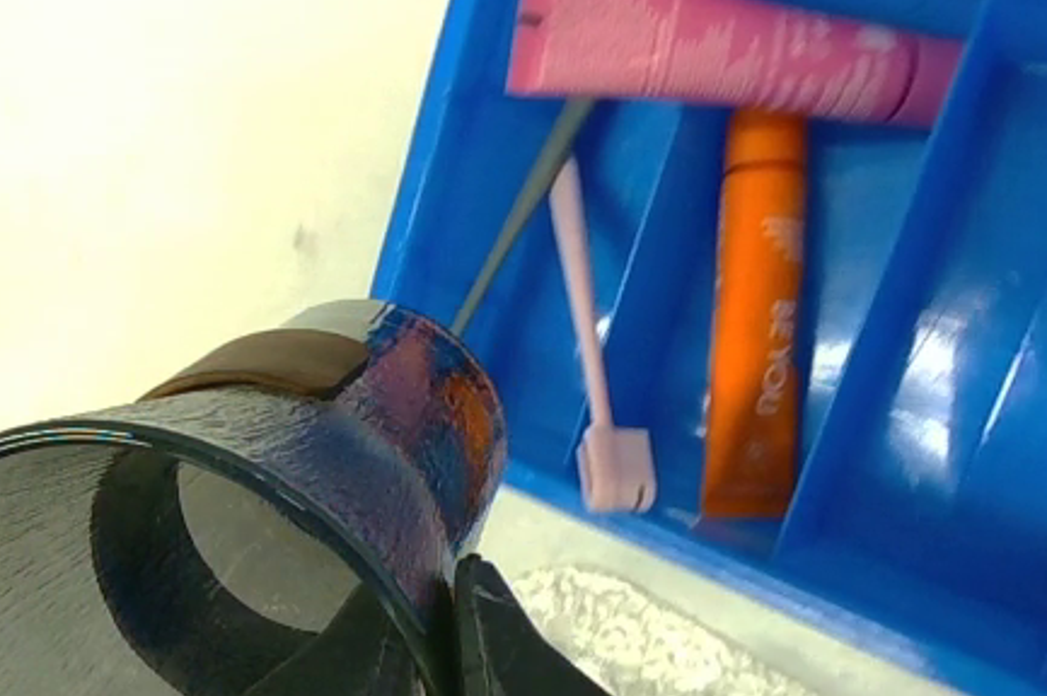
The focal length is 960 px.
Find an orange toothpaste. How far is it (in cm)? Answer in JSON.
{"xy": [758, 390], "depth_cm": 34.3}
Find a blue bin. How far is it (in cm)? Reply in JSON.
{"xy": [1004, 523], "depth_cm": 32.2}
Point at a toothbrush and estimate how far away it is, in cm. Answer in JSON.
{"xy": [617, 482], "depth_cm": 30.8}
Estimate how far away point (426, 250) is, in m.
0.380
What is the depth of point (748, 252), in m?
0.340
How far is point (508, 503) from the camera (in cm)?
43.6
